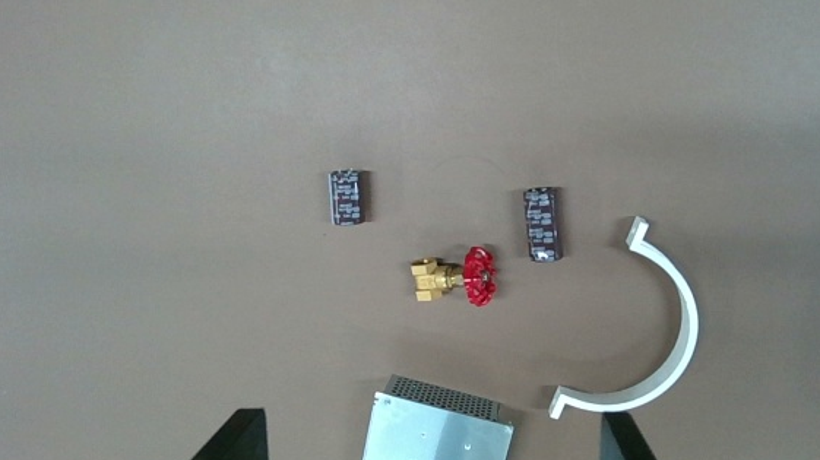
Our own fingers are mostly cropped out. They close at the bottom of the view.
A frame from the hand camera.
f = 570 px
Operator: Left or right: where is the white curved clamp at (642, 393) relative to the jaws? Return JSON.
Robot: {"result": "right"}
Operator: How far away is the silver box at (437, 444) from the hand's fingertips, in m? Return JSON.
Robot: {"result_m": 0.380}
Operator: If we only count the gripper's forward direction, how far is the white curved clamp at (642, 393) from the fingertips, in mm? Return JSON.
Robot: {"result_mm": 333}
